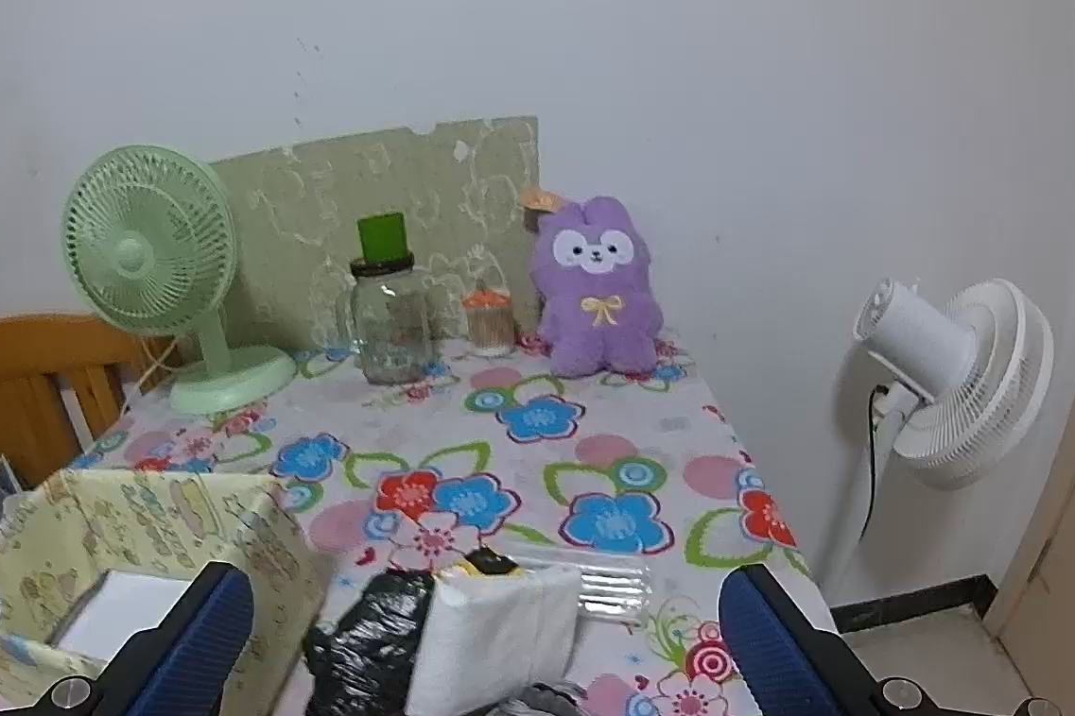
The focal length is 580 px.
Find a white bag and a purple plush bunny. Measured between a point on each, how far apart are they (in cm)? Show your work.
White bag: pixel (497, 634), depth ≈ 24.0 cm
Purple plush bunny: pixel (602, 318), depth ≈ 60.7 cm
Difference in the image plane ≈ 22.6 cm
Depth difference = 60.7 - 24.0 = 36.7 cm
Straight-line distance = sqrt(difference in the image plane^2 + depth difference^2) = sqrt(22.6^2 + 36.7^2) = 43.1 cm
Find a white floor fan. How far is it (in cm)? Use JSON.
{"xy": [970, 366], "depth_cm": 52.3}
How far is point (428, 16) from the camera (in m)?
0.595
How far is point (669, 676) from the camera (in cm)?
28.0
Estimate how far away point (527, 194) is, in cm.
68.4
